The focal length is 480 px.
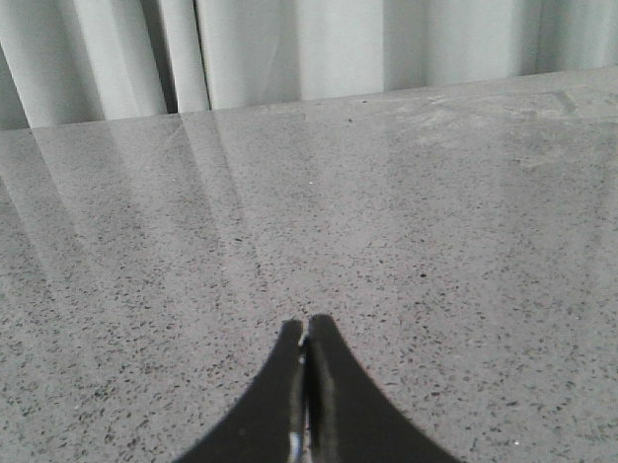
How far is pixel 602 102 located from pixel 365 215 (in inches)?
12.57

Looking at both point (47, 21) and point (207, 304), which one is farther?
point (47, 21)

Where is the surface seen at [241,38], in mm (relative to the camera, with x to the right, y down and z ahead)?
(-84, -239, 602)

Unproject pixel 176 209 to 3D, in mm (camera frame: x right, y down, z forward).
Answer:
(-105, -17, 383)

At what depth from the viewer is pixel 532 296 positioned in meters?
0.25

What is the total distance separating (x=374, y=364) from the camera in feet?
0.72

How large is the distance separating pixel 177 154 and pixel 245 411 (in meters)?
0.46

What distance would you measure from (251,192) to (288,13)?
1.013 feet

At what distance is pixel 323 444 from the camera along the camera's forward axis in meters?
0.08

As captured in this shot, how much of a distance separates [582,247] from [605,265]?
1.9 cm

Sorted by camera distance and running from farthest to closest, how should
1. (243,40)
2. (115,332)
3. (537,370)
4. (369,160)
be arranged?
(243,40), (369,160), (115,332), (537,370)

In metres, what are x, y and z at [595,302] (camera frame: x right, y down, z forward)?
(0.138, 0.034, 0.238)

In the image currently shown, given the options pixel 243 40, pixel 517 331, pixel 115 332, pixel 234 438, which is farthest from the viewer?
pixel 243 40

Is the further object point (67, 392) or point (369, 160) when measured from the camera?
point (369, 160)

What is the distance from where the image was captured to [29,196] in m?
0.44

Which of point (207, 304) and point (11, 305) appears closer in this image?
point (207, 304)

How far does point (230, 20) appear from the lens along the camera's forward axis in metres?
0.59

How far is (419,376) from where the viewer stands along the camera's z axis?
0.690 ft

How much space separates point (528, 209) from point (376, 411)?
11.19 inches

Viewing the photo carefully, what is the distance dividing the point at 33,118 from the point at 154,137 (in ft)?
0.75

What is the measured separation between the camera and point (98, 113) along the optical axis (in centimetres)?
68.6

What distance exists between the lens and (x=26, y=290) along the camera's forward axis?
0.30m

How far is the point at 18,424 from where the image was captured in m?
0.21
